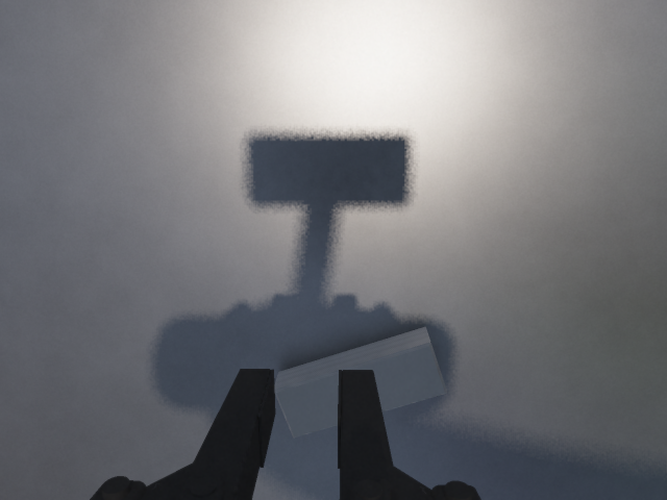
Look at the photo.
Does the camera see point (7, 483) at a greater distance than the block at (394, 373)? Yes or no? -> Yes.
In this picture, how far from the camera is point (468, 58) (millimetres)? Roughly is fine. Just the number. -> 212
Point (242, 23) is how far from the camera (millimetres)? Roughly is fine. Just the number. -> 212
i need the depth for point (110, 246)
In millimetres, please. Roughly is fine. Just the number. -> 236
From where this photo was taken, how far away is point (562, 202) (millimetres)? Roughly is fine. Just the number. -> 225
Distance of point (67, 273) from the lens (millimetres)? Roughly is fine. Just the number. -> 240
Point (517, 64) is less than 100mm from camera, true? Yes or no? -> No.
